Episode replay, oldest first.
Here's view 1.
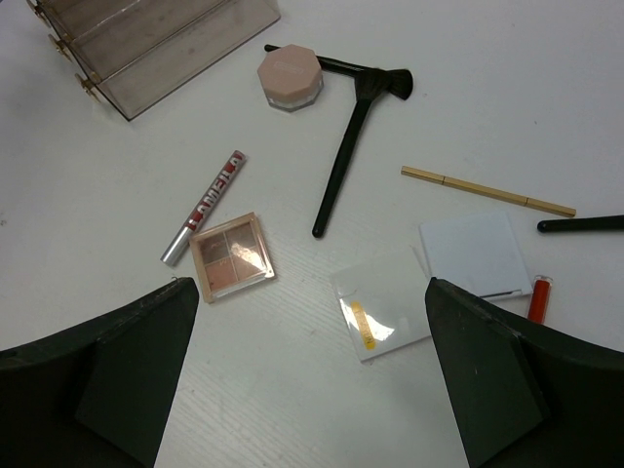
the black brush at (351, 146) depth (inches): 14.7
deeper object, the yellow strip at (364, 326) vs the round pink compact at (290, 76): round pink compact
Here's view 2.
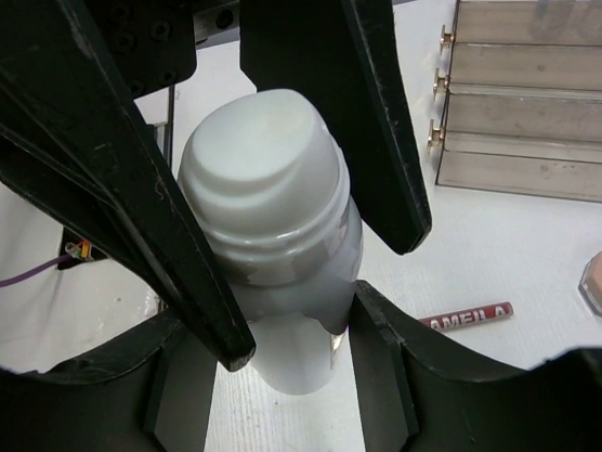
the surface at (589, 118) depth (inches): 17.9
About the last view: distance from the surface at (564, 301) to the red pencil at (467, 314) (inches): 3.6
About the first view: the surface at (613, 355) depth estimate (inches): 2.9
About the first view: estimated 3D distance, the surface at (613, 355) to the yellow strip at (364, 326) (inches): 9.6
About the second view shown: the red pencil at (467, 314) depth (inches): 15.3
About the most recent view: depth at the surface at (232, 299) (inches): 3.2
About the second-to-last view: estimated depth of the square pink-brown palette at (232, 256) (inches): 14.0
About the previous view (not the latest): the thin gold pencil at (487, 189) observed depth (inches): 13.5
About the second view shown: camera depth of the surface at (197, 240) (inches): 3.0
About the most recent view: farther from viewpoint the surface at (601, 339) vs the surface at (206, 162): surface at (601, 339)
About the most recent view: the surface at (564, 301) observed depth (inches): 15.5
